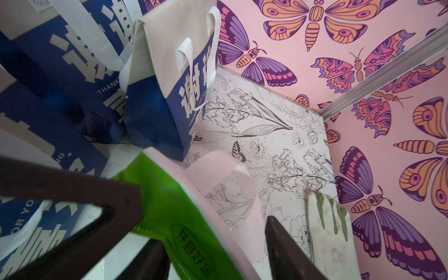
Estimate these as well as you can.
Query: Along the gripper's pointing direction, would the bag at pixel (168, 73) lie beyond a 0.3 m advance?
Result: No
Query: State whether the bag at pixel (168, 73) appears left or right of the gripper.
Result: Left
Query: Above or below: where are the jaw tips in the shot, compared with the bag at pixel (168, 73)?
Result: Below
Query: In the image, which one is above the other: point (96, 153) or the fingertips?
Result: Point (96, 153)
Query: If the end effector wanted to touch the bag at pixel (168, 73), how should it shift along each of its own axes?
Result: 0.061 m to the left, then 0.069 m up, then 0.130 m forward
